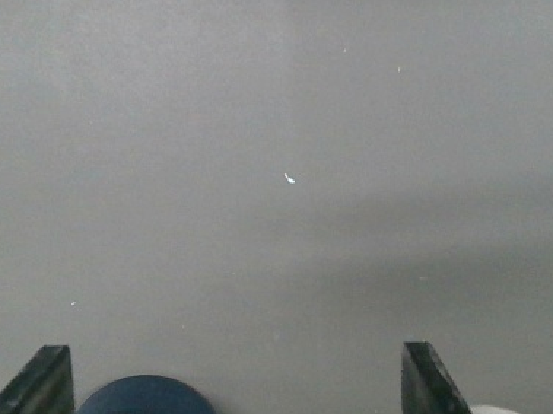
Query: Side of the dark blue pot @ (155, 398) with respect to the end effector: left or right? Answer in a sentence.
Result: With the gripper as reference, the dark blue pot @ (155, 398) sits to the left.
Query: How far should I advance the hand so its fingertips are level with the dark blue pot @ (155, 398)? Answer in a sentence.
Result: The gripper's remaining advance to be level with the dark blue pot @ (155, 398) is 35 cm.
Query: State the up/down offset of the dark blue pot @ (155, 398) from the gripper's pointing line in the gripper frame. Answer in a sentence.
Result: The gripper's vertical error to the dark blue pot @ (155, 398), expressed in its own frame, is 19 cm down.
